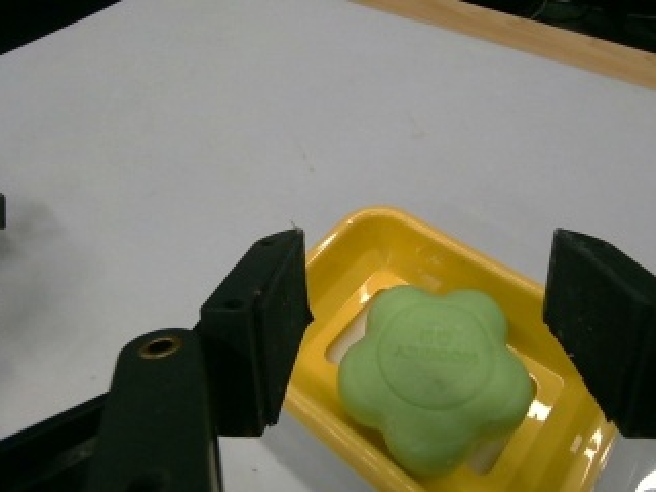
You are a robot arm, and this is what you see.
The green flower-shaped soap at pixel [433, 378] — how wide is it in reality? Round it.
6 centimetres.
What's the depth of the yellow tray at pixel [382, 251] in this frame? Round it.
21 centimetres.
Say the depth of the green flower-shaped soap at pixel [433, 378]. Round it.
14 centimetres.
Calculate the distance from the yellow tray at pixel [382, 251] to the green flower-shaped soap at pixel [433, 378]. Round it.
8 centimetres.
